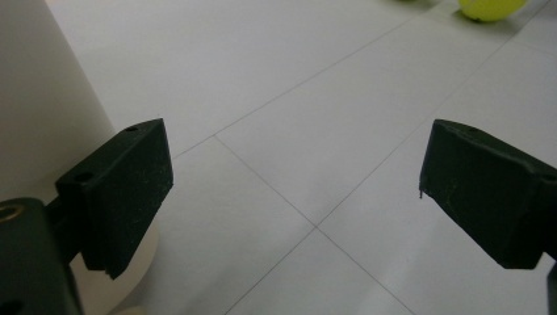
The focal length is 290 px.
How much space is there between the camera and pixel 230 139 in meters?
0.19

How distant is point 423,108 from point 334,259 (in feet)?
0.47

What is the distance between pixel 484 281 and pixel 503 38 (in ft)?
0.92

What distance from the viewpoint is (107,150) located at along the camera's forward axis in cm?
7.0

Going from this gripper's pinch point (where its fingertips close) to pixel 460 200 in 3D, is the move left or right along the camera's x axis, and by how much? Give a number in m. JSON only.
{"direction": "right", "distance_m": 0.037}

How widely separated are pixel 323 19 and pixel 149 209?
29.9cm

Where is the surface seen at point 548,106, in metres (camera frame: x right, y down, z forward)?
(0.213, -0.040, 0.223)

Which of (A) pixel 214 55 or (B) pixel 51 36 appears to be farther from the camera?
(A) pixel 214 55

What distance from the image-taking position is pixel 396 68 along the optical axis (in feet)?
0.83

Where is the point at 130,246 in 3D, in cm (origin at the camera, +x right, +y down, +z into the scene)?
(-3.7, 2.2, 7.2)

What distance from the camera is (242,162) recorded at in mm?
178

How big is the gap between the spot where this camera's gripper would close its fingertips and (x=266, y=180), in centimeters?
6.6

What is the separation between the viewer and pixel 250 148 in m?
0.18

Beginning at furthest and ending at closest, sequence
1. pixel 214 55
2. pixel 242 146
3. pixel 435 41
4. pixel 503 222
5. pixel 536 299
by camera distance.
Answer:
1. pixel 435 41
2. pixel 214 55
3. pixel 242 146
4. pixel 536 299
5. pixel 503 222

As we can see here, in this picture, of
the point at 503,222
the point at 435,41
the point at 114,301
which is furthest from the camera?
the point at 435,41

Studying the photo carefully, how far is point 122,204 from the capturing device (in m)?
0.07

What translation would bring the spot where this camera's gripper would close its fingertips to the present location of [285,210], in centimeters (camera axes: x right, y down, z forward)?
(-0.1, 3.4, 4.9)

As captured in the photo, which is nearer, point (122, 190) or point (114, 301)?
point (122, 190)

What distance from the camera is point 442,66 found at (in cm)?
25.8

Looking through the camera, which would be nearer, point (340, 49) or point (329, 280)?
point (329, 280)

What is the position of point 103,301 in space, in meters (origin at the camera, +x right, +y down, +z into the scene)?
(-0.058, 0.047, 0.093)

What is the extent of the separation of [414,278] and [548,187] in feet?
0.34

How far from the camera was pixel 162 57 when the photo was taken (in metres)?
0.25

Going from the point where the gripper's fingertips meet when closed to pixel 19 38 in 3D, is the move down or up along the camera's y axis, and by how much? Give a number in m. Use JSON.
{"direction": "up", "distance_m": 0.018}

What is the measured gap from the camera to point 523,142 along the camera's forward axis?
19.7 centimetres

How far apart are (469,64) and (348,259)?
230 millimetres

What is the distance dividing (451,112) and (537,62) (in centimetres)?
13.6
